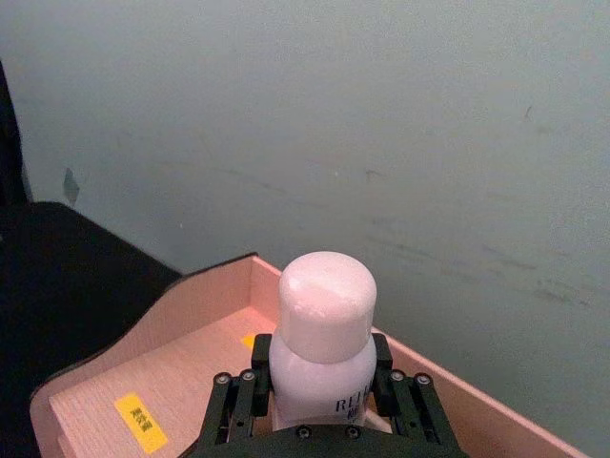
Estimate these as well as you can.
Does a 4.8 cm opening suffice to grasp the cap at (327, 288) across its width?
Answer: yes
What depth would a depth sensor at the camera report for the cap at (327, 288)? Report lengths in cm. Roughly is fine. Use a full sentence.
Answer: The cap at (327, 288) has a depth from the camera of 12 cm.
